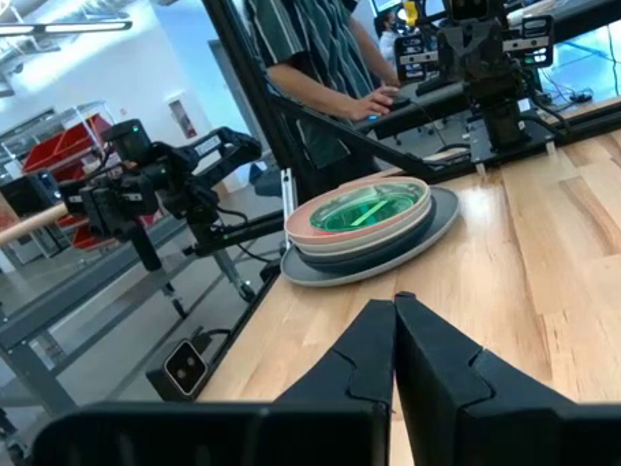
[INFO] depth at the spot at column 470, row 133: 74.6 cm
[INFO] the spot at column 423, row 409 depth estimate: 7.7 cm
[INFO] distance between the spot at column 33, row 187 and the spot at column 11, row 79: 446.6 cm
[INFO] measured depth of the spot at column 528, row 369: 29.4 cm
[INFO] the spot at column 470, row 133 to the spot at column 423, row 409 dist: 74.5 cm
